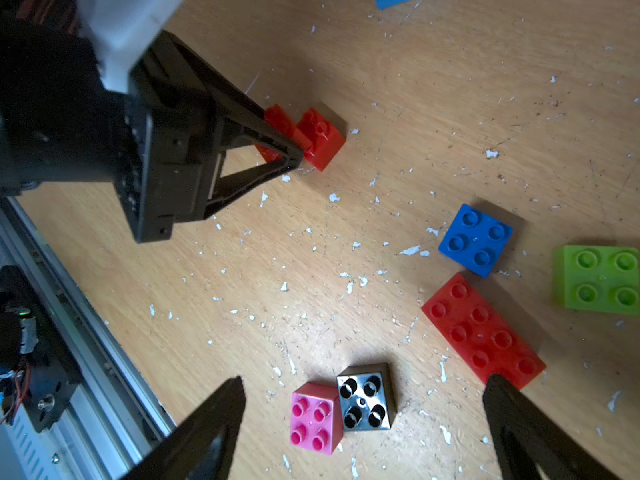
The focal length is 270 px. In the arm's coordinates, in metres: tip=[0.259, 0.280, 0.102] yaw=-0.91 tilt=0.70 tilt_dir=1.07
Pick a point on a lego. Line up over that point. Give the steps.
Lego: pixel (476, 331)
Going straight down, the gripper lands at: (401, 341)
Offset right in the image ≈ 0.047 m
Offset up in the image ≈ 0.012 m
Image right, in the arm's axes = (cos(yaw), sin(yaw)) = (cos(-0.91), sin(-0.91)) = (0.614, -0.790)
Image up, in the arm's axes = (-sin(yaw), cos(yaw)) = (0.790, 0.614)
Move = offset right × image right + offset up × image up = 0.047 × (0.614, -0.790) + 0.012 × (0.790, 0.614) = (0.038, -0.030) m
Goal = tip + move = (0.259, 0.280) + (0.038, -0.030) = (0.297, 0.250) m
Distance to move = √(0.038² + (-0.030)²) = 0.048 m
Lined up before moving (within 0.02 m)? 0.048 ≥ 0.02, so no
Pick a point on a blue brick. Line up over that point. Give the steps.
Blue brick: pixel (476, 239)
Going straight down, the gripper lands at: (401, 341)
Offset right in the image ≈ 0.049 m
Offset up in the image ≈ 0.060 m
Image right, in the arm's axes = (cos(yaw), sin(yaw)) = (cos(-0.91), sin(-0.91)) = (0.614, -0.790)
Image up, in the arm's axes = (-sin(yaw), cos(yaw)) = (0.790, 0.614)
Move = offset right × image right + offset up × image up = 0.049 × (0.614, -0.790) + 0.060 × (0.790, 0.614) = (0.077, -0.002) m
Goal = tip + move = (0.259, 0.280) + (0.077, -0.002) = (0.336, 0.278) m
Distance to move = √(0.077² + (-0.002)²) = 0.077 m
Lined up before moving (within 0.02 m)? 0.077 ≥ 0.02, so no
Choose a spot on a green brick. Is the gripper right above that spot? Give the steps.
Green brick: pixel (596, 274)
Going straight down, the gripper lands at: (401, 341)
Offset right in the image ≈ 0.105 m
Offset up in the image ≈ 0.041 m
Image right, in the arm's axes = (cos(yaw), sin(yaw)) = (cos(-0.91), sin(-0.91)) = (0.614, -0.790)
Image up, in the arm's axes = (-sin(yaw), cos(yaw)) = (0.790, 0.614)
Move = offset right × image right + offset up × image up = 0.105 × (0.614, -0.790) + 0.041 × (0.790, 0.614) = (0.097, -0.058) m
Goal = tip + move = (0.259, 0.280) + (0.097, -0.058) = (0.356, 0.222) m
Distance to move = √(0.097² + (-0.058)²) = 0.113 m
Lined up (within 0.02 m)? 0.113 ≥ 0.02, so no
